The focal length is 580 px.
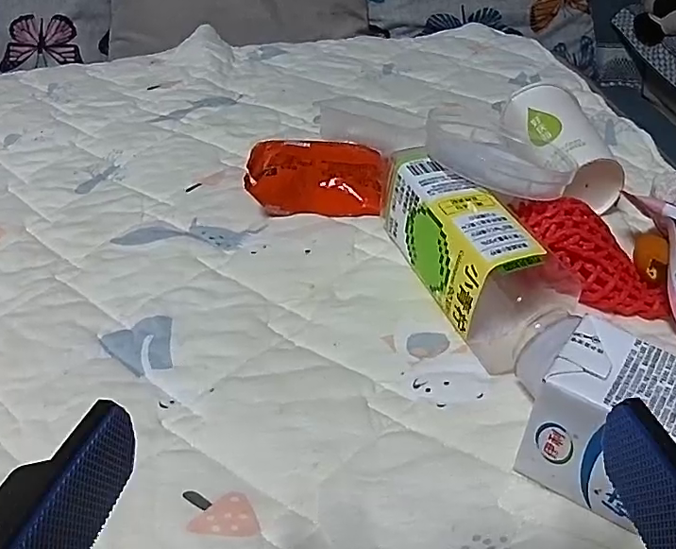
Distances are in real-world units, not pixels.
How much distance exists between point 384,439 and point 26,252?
27.3 centimetres

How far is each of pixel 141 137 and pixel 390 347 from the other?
308mm

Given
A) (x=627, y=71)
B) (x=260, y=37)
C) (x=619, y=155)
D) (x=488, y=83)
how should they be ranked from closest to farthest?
(x=619, y=155)
(x=488, y=83)
(x=260, y=37)
(x=627, y=71)

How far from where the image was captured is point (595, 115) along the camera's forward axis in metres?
0.499

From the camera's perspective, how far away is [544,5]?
1174 millimetres

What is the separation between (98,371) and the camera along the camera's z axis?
28.0cm

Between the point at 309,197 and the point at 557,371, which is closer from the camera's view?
the point at 557,371

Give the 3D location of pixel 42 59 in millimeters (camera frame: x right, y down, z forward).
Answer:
(-666, -470, 1118)

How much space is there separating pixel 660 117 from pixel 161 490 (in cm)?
138.5

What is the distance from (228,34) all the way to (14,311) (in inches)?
38.78

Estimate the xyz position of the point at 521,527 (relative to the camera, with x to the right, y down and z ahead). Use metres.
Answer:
(0.073, 0.103, 0.211)

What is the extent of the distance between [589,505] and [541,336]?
76 millimetres

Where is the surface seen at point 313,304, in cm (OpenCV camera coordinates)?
(-1.3, 1.6, 31.5)

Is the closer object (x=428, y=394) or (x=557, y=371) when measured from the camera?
(x=557, y=371)

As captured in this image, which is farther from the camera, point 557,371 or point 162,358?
point 162,358

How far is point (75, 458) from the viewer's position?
8.9 centimetres

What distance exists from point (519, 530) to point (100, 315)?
0.803 ft

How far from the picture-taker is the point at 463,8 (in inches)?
45.71

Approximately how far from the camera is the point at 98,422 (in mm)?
101

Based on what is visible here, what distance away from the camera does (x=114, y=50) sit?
1174 millimetres

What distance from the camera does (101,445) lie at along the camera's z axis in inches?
3.89

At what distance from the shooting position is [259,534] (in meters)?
0.214

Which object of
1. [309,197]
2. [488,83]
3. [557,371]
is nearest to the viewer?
[557,371]
